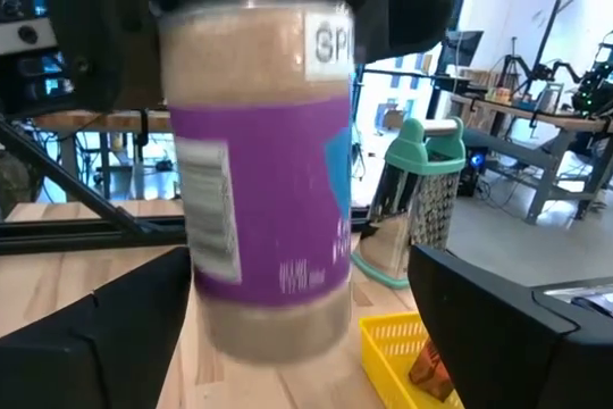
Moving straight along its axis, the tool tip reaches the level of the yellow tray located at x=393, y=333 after 0.235 m.
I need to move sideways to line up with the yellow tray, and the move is 0.121 m to the right.
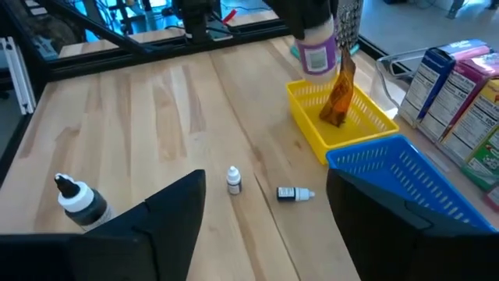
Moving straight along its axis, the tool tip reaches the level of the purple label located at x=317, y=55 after 0.237 m.
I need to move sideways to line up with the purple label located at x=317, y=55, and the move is 0.075 m to the right.
